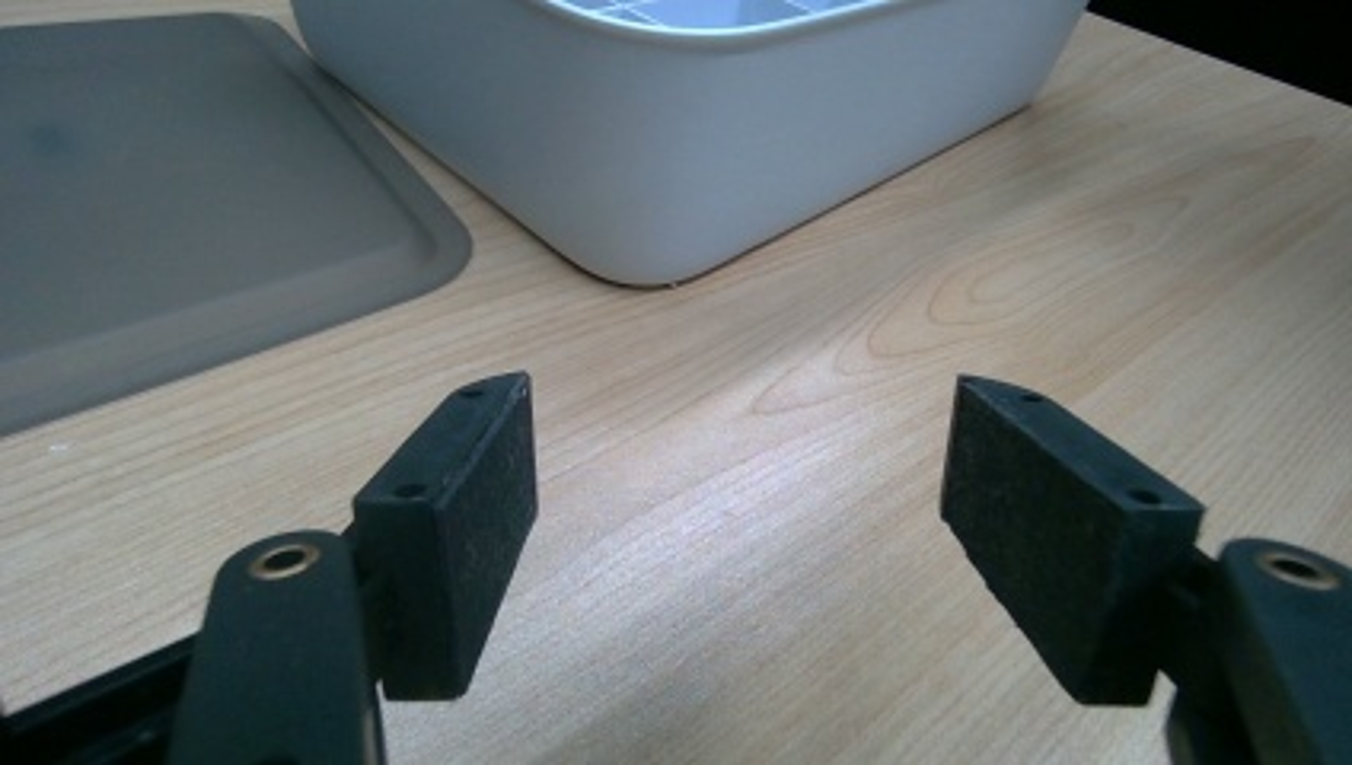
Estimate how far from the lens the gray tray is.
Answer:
21.3 cm
